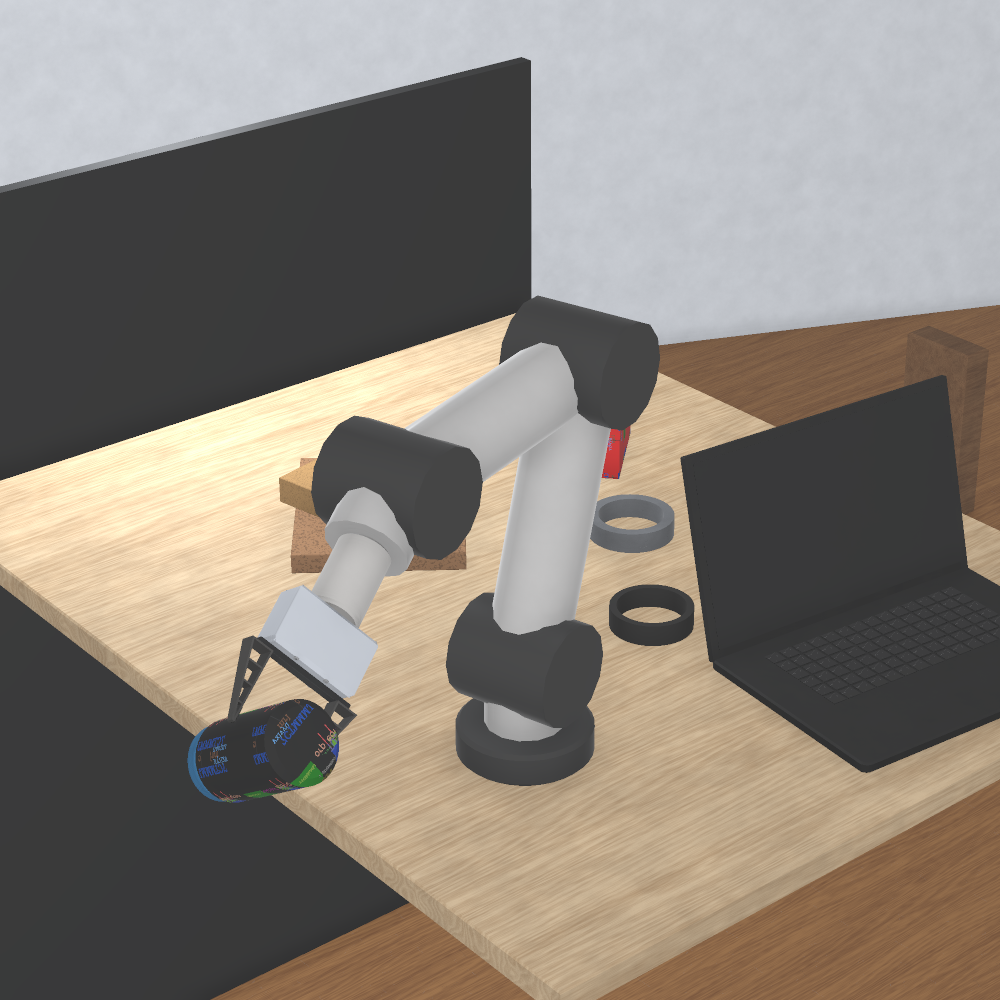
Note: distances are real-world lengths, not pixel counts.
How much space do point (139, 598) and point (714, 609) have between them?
0.640 metres

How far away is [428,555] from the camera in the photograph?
209.6 cm

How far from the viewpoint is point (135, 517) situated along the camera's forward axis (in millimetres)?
2801

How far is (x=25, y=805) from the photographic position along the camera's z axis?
3093 mm

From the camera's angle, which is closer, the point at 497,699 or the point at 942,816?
the point at 497,699

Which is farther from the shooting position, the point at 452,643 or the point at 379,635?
the point at 379,635

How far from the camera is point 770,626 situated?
2.514 metres

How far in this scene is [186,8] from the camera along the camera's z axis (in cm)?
487.2

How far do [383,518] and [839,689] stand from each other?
1.970 feet

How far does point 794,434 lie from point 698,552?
168 mm

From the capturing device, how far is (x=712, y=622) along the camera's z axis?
2.472 meters

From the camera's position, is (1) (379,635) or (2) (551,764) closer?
(2) (551,764)

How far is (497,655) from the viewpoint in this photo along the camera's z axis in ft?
7.431

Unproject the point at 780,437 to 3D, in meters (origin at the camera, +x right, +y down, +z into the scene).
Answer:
(0.293, -0.065, 2.488)

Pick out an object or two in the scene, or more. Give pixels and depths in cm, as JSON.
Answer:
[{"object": "laptop", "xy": [848, 576], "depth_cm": 256.3}]

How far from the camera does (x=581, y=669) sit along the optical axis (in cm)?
229.0

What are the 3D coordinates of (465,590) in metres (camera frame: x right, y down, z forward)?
(-0.038, 0.100, 2.640)

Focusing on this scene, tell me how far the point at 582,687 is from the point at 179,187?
0.949 meters
